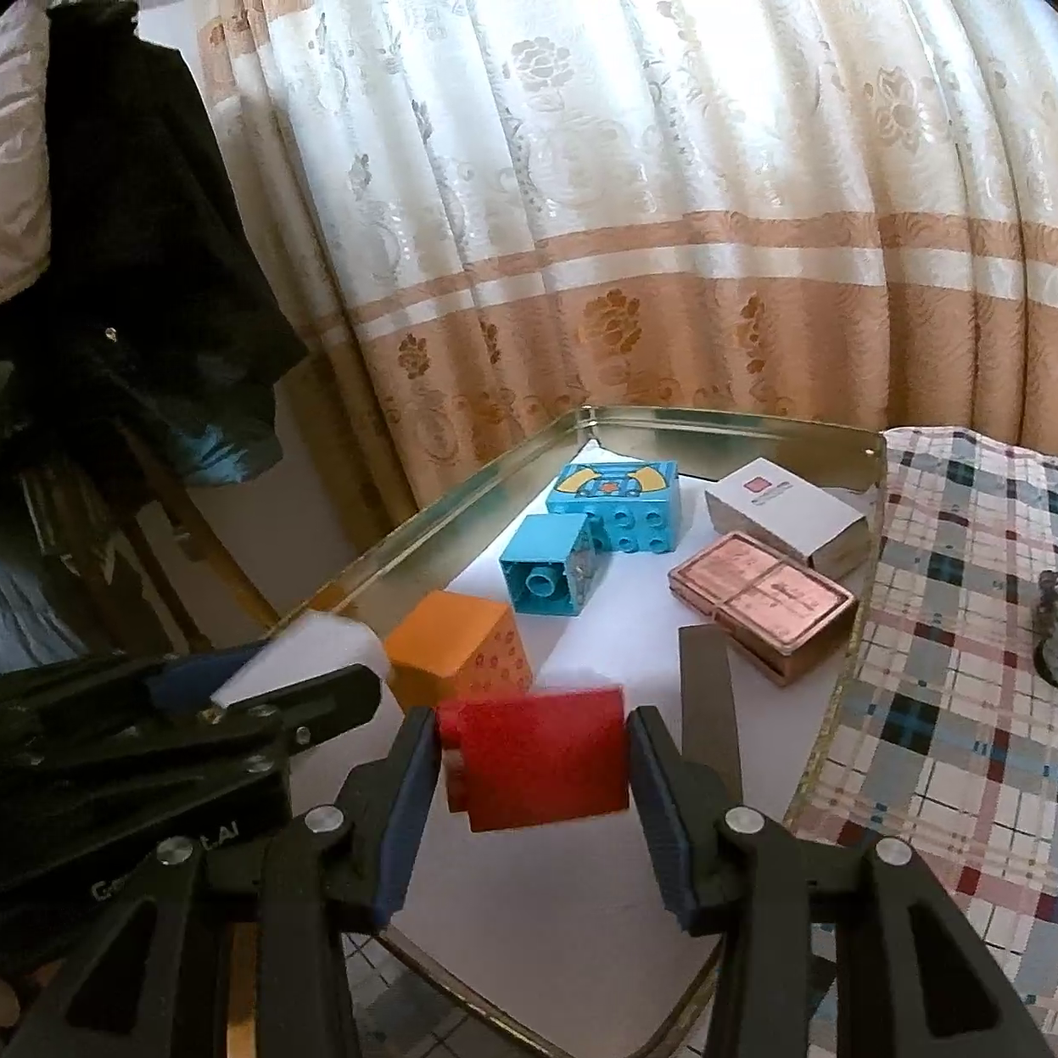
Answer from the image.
### Is the large blue brick near (629, 500) narrow enough to grasp if the fingers open to 10 centimeters?
Yes.

### answer left or right: which way must the pink compact move to be horizontally centred in the image?
Left.

### If the pink compact near (785, 614) marks the destination, how far should the large blue brick near (629, 500) travel left/right, up/down and forward/back as the camera sees it?
4.5 centimeters to the right, 5.1 centimeters down and 6.8 centimeters back.

